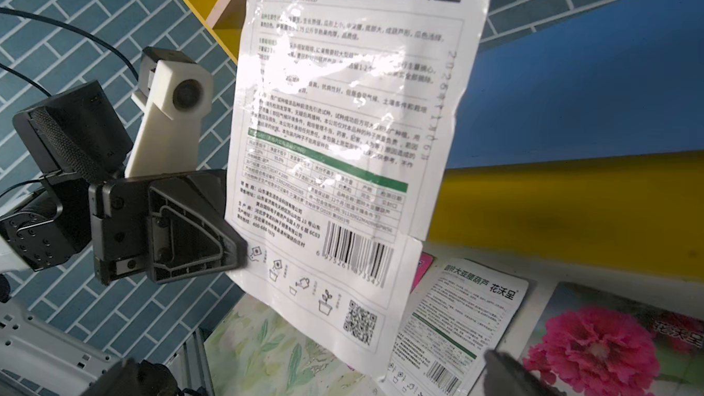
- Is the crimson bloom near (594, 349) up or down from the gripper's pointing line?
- down
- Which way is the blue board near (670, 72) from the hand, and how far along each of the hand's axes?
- right by 26.3 centimetres / up by 3.4 centimetres / forward by 19.5 centimetres
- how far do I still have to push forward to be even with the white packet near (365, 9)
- approximately 8.5 centimetres
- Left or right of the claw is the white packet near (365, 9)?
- right
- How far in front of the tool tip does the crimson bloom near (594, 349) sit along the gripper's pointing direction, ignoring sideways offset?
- approximately 13.7 centimetres
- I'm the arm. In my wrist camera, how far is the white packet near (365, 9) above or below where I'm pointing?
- up by 7.9 centimetres
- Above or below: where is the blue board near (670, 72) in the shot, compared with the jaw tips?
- above
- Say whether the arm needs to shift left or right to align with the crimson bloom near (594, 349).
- right
